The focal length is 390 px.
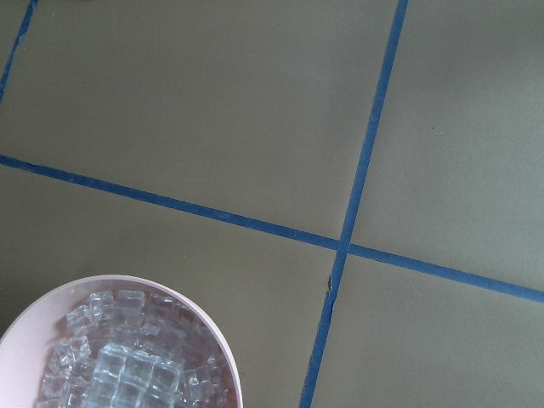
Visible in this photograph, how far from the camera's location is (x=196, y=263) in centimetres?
39.1

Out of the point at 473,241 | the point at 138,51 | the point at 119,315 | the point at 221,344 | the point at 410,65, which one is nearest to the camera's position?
the point at 221,344

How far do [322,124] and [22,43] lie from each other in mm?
350

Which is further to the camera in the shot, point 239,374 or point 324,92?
point 324,92

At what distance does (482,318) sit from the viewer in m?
0.362

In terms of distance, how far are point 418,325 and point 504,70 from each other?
265 millimetres

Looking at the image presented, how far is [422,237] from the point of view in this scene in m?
0.376

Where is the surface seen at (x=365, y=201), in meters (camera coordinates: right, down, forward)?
(0.090, -0.001, 0.385)

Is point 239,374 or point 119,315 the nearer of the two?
point 119,315

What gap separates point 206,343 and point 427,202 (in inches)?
9.54

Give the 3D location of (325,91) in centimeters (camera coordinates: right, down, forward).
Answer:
(5.4, -11.4, 40.3)

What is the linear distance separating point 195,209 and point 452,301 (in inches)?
10.31

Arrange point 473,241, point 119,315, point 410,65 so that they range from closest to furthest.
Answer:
point 119,315 < point 473,241 < point 410,65

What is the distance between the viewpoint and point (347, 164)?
391mm

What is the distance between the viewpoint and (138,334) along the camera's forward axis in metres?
0.336

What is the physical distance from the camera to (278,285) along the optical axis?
1.251 ft

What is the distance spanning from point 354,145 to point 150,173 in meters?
0.211

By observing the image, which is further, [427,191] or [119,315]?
[427,191]

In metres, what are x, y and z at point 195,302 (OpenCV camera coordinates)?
(-0.077, 0.098, 0.386)

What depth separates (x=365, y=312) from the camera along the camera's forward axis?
37.1 cm

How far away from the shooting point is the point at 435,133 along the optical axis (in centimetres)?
38.7

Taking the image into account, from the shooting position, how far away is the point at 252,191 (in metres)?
0.396

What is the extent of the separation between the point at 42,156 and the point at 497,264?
47.3cm
